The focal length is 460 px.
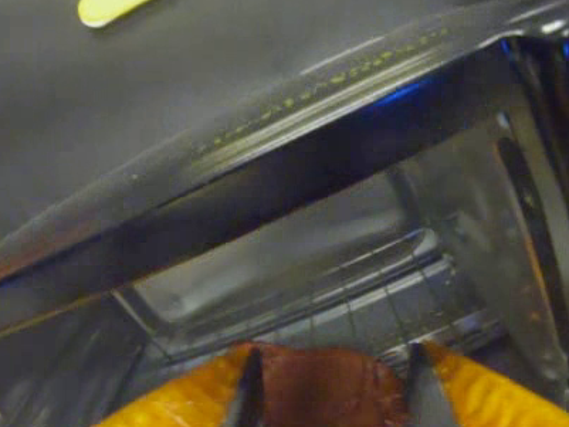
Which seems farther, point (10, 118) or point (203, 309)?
point (10, 118)

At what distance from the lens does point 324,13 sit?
1.364 feet

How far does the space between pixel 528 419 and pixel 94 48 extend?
0.508 metres

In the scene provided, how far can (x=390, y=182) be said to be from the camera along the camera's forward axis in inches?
11.62

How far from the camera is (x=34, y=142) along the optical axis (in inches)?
18.28

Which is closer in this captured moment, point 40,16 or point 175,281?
point 175,281

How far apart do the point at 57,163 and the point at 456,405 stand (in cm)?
48.8

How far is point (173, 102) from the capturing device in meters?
0.450

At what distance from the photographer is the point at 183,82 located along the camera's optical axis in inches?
17.49

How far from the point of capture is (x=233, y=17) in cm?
42.2

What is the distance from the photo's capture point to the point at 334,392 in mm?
157

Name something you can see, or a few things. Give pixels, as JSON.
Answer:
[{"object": "glossy black toaster oven", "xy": [413, 121]}]

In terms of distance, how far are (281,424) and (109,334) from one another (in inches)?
7.21

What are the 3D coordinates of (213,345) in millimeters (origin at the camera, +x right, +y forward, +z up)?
(-48, 288, -100)

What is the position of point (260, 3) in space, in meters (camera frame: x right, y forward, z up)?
(-0.030, 0.417, 0.241)

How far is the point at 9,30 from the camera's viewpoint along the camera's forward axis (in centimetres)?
42.6

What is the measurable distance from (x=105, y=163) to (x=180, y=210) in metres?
0.434

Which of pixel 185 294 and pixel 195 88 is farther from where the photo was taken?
pixel 195 88
